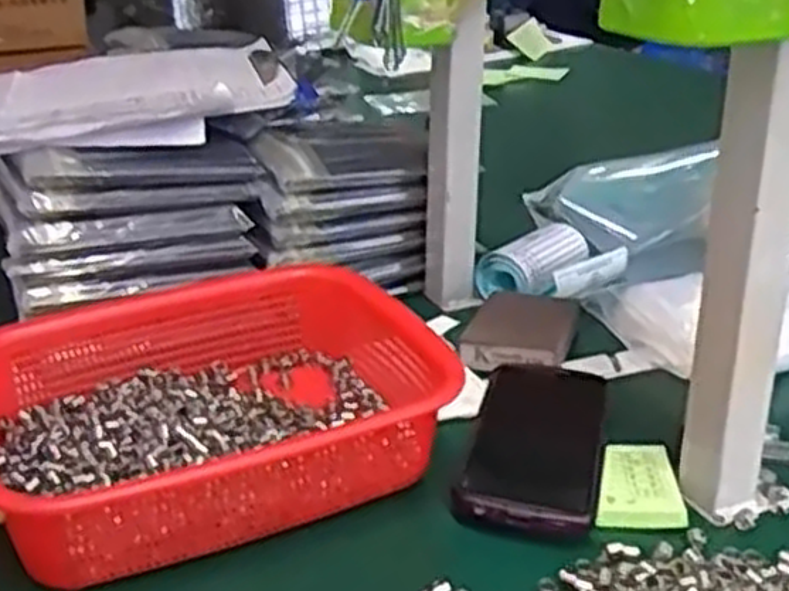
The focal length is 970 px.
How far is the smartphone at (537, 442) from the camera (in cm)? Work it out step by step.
Edge pixels: (528, 365), (529, 536)
Actual span parallel to the image plane ≈ 10.6 cm
Span in pixels = √((529 - 528)² + (536 - 365)²) = 171 px
Distance from the camera = focal length · actual span / span in pixels = 970 · 10.6 / 171 = 60.1 cm
